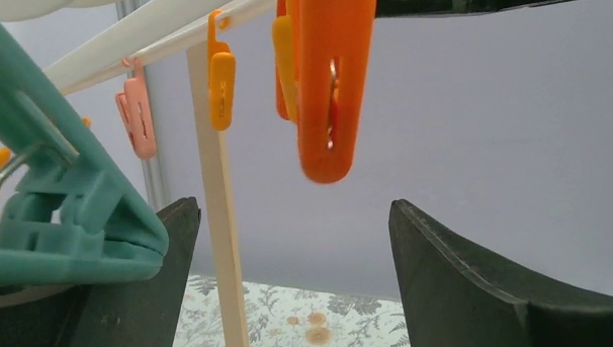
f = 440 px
- Camera-wise, the point at (25, 231) or the point at (302, 238), which is closer? Tell me briefly.
- The point at (25, 231), it seems.
- Identify whichever of the point at (312, 77) and the point at (138, 136) lies farther from the camera. Answer in a sentence.
- I think the point at (138, 136).
- What's the distance from my viewpoint to the point at (254, 134)? Tell me briefly.
- Estimated at 81.3 cm.
